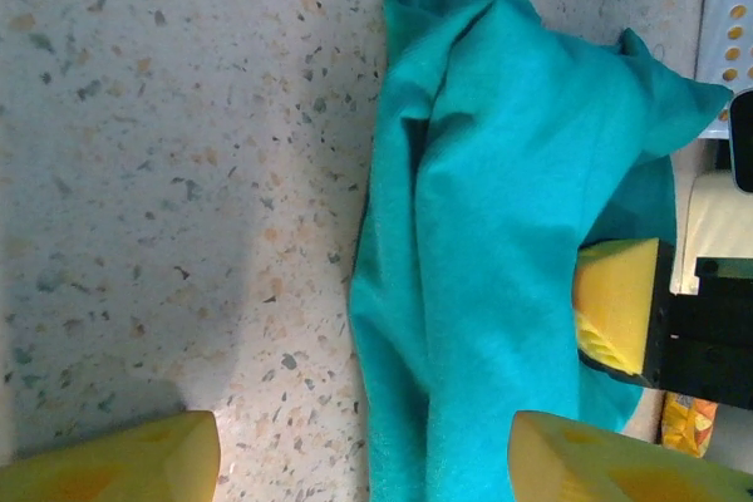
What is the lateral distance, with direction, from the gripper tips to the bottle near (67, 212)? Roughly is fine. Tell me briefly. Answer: There isn't a bottle in this view.
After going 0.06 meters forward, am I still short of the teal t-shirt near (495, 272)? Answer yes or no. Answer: no
